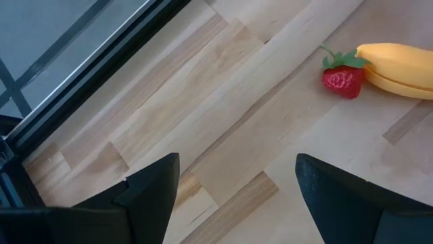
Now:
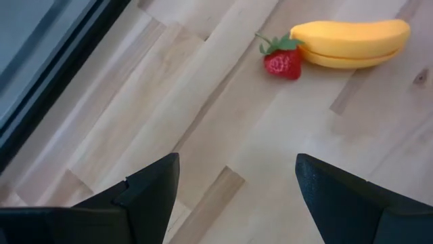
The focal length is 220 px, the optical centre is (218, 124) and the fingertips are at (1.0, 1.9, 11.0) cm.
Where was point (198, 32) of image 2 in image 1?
[260, 33]
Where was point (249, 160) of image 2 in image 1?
[287, 170]
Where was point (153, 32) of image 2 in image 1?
[214, 27]
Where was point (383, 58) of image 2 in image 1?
out of view
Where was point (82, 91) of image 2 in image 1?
[136, 71]
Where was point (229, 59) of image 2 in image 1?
[286, 65]
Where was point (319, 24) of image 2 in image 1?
[390, 47]
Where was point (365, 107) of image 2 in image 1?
[424, 142]
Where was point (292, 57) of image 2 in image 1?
[355, 76]
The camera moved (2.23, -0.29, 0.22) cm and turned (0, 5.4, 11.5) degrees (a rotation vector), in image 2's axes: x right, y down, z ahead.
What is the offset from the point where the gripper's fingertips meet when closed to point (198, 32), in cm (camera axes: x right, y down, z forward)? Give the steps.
In image 1: (260, 33)
Lens distortion: small
Corrected for the turn = (260, 33) rotated by (0, -5.4, -11.5) degrees = (220, 29)
Parallax in x = 220 - 198 = 22 px
Pixels from centre = 220 - 218 = 2 px
Depth = (focal length · move right - pixels from centre · move ahead) / parallax = (220 · 2.23 - 2 · 0.22) / 22 = (490.6 - 0.44) / 22 = 490.16 / 22 = 22.3 cm
Right of the camera = (x - centre x) · depth / focal length = (198 - 218) · 22.3 / 220 = -2.0 cm
Down from the camera = (y - centre y) · depth / focal length = (32 - 124) · 22.3 / 220 = -9.3 cm
From the fingertips = (right, down, depth) - fingertips = (-2.0, -9.3, 22.3) - (1.0, 1.9, 11.0) = (-3.0, -11.2, 11.3) cm
Between the fingers? no
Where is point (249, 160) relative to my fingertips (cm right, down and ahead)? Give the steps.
In image 1: (287, 170)
Lens distortion: small
Corrected for the turn = (287, 170) rotated by (0, -5.4, -11.5) degrees = (272, 157)
Parallax in x = 272 - 249 = 23 px
Pixels from centre = 272 - 218 = 54 px
Depth = (focal length · move right - pixels from centre · move ahead) / parallax = (220 · 2.23 - 54 · 0.22) / 23 = (490.6 - 11.88) / 23 = 478.72 / 23 = 20.8 cm
Right of the camera = (x - centre x) · depth / focal length = (249 - 218) · 20.8 / 220 = 2.9 cm
Down from the camera = (y - centre y) · depth / focal length = (160 - 124) · 20.8 / 220 = 3.4 cm
From the fingertips = (right, down, depth) - fingertips = (2.9, 3.4, 20.8) - (1.0, 1.9, 11.0) = (1.9, 1.5, 9.8) cm
Between the fingers? no
